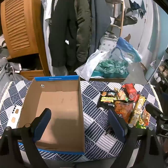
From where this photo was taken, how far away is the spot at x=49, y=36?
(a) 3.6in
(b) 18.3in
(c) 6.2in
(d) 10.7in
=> b
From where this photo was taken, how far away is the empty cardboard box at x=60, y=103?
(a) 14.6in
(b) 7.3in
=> a
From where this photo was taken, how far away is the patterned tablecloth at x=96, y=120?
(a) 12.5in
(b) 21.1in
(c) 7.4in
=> a
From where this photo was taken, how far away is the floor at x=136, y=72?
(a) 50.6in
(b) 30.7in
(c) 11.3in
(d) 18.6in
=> a
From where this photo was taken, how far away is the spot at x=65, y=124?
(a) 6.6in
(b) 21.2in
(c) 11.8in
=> c
